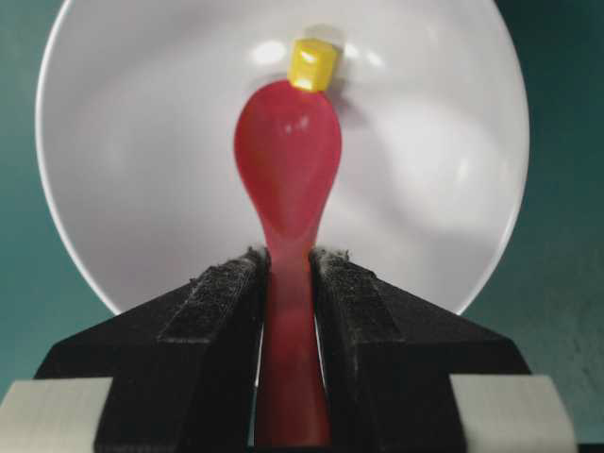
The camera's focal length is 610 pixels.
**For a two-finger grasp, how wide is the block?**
about 0.6 inches

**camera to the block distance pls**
about 8.0 inches

